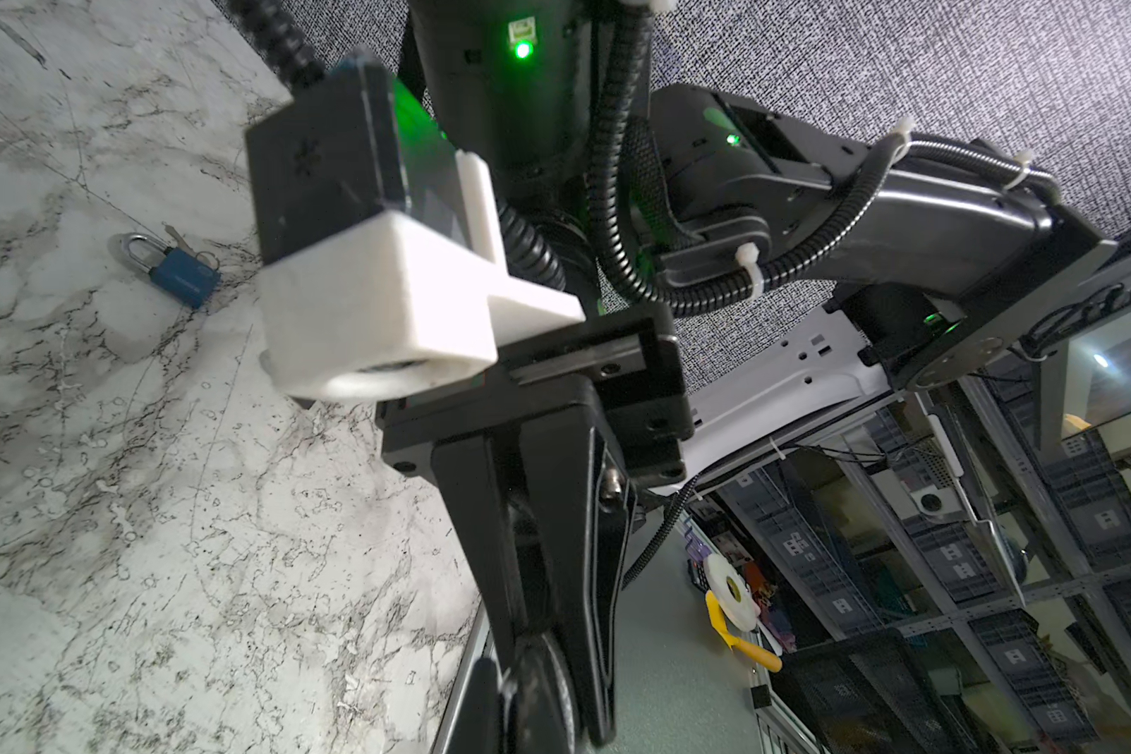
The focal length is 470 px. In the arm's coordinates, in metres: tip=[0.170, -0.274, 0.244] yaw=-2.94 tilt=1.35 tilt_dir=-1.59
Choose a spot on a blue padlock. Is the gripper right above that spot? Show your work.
Blue padlock: at (183, 275)
Where the gripper would land: (498, 690)
Gap right in the image ≈ -0.117 m
Gap up in the image ≈ 0.292 m
Image right, in the arm's axes = (cos(yaw), sin(yaw)) = (cos(-2.94), sin(-2.94)) = (-0.980, -0.200)
Image up, in the arm's axes = (-sin(yaw), cos(yaw)) = (0.200, -0.980)
Move = gap right × image right + gap up × image up = -0.117 × (-0.980, -0.200) + 0.292 × (0.200, -0.980) = (0.173, -0.263) m
New position = tip + move = (0.170, -0.274) + (0.173, -0.263) = (0.343, -0.537) m
Distance to move = √(0.173² + (-0.263)²) = 0.315 m
Lined up (within 0.02 m)? 0.315 ≥ 0.02, so no
